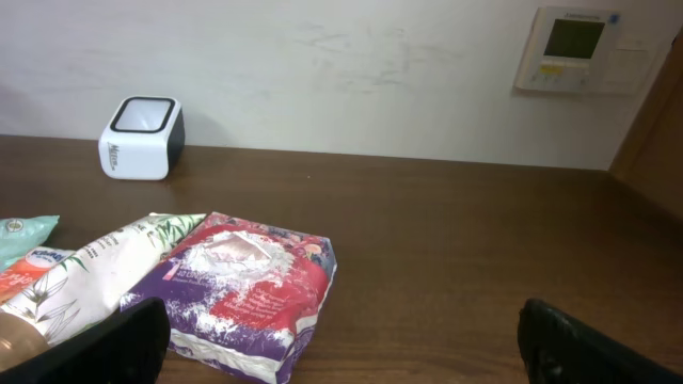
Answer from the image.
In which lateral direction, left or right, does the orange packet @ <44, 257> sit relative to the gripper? Left.
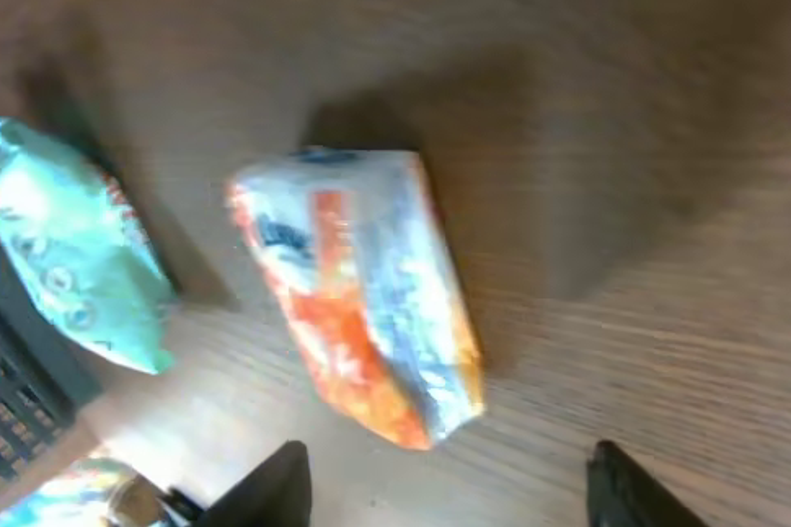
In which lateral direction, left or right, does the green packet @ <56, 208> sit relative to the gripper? Left.
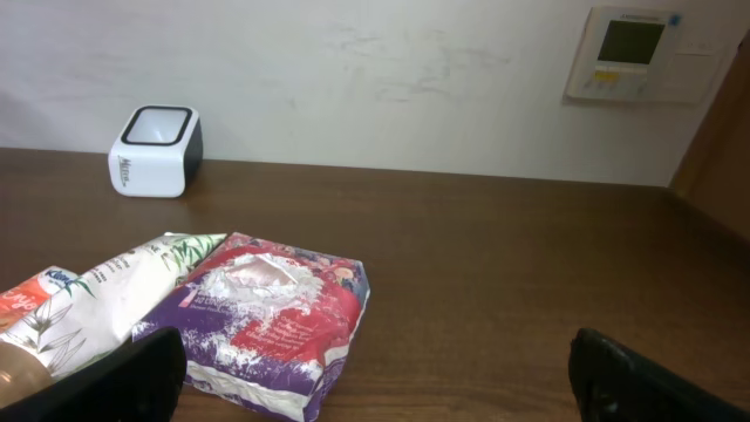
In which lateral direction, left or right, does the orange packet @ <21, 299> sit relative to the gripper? Left.
